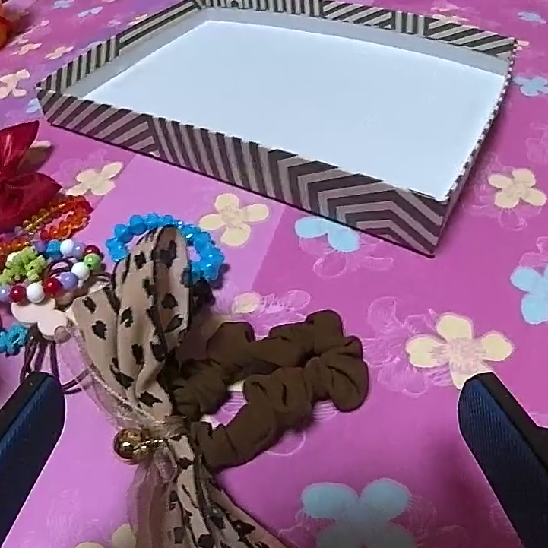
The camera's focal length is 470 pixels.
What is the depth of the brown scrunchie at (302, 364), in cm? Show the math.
Actual size ≈ 7.1 cm
Opposite edges: (184, 417), (350, 336)
Apparent size = √((350 - 184)² + (417 - 336)²) = 185 px
Distance = focal length × actual size / apparent size = 470 × 7.1 / 185 = 18.0 cm
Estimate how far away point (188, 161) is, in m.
0.283
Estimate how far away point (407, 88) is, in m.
0.332
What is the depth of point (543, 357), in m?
0.172
